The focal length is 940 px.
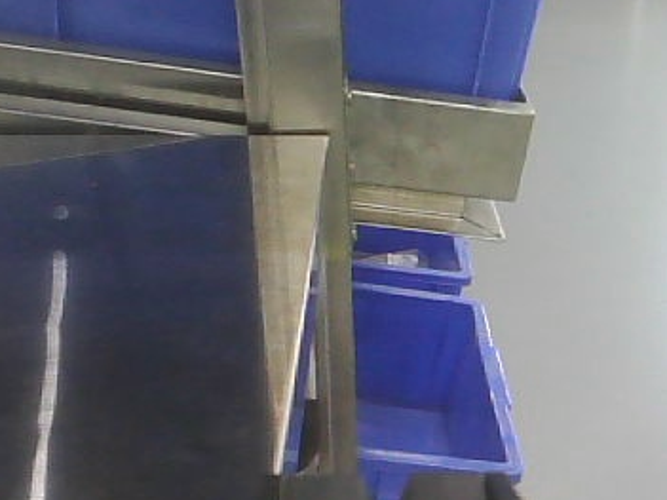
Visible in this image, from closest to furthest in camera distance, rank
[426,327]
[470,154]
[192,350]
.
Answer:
[192,350]
[470,154]
[426,327]

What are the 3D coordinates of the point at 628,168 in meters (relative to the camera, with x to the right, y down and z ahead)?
(0.799, -0.222, 2.522)

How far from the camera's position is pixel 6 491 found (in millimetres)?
313

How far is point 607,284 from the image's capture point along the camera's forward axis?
1.97 m

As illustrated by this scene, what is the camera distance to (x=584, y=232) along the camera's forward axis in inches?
86.37

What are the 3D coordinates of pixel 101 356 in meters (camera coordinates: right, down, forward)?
(-0.092, 0.043, 0.381)

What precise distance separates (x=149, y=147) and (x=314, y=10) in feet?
0.44

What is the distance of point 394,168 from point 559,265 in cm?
146.4

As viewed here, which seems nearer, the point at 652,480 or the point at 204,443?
the point at 204,443

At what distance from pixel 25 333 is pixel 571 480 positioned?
120.1cm

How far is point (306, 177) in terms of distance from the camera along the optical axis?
0.55 meters

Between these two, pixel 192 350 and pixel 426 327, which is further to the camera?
pixel 426 327

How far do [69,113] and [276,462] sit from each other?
372mm

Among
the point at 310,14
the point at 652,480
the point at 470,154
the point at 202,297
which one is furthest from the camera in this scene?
the point at 652,480

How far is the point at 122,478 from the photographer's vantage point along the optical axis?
1.047 ft

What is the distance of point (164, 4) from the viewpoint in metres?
0.65

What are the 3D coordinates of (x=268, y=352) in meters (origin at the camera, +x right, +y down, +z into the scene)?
(-0.026, 0.041, 0.373)

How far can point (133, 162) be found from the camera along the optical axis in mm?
580

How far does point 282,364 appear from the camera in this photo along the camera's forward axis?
366mm

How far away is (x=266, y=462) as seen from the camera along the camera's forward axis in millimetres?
335

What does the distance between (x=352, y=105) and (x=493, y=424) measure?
536mm

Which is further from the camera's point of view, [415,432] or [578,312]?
[578,312]

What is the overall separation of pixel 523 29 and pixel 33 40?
0.34 m
